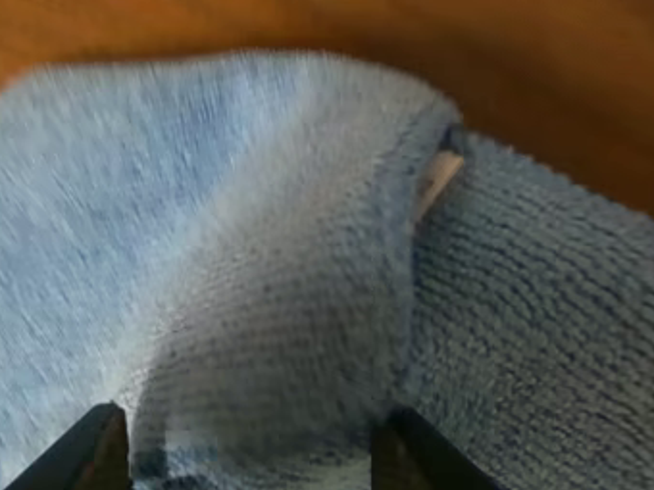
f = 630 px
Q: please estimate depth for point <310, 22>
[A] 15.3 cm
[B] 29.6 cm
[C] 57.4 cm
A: A
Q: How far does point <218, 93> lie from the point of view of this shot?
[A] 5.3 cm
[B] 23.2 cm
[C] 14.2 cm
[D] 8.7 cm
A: C
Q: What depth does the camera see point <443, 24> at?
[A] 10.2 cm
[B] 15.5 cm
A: B
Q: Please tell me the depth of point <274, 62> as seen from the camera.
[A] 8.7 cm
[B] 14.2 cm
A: B
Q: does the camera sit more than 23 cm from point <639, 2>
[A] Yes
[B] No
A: B
